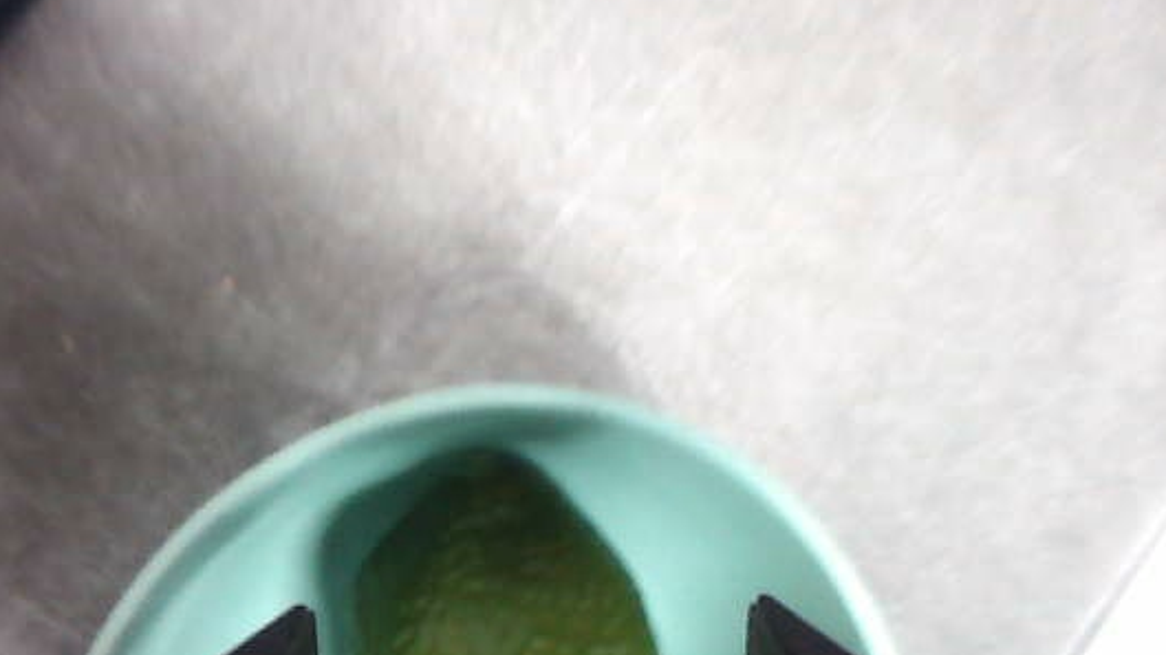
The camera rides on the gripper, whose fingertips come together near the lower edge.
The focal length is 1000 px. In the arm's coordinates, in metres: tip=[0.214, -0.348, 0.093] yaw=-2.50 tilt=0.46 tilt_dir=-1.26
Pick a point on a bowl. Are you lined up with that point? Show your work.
Bowl: at (708, 537)
Going straight down, the gripper lands at: (518, 605)
Error right in the image ≈ 0.034 m
Error up in the image ≈ 0.008 m
Image right, in the arm's axes = (cos(yaw), sin(yaw)) = (cos(-2.50), sin(-2.50)) = (-0.801, -0.598)
Image up, in the arm's axes = (-sin(yaw), cos(yaw)) = (0.598, -0.801)
Move = error right × image right + error up × image up = 0.034 × (-0.801, -0.598) + 0.008 × (0.598, -0.801) = (-0.022, -0.027) m
Goal = tip + move = (0.214, -0.348) + (-0.022, -0.027) = (0.192, -0.375) m
Length of the move = √((-0.022)² + (-0.027)²) = 0.035 m
Lined up (within 0.02 m)? 0.035 ≥ 0.02, so no
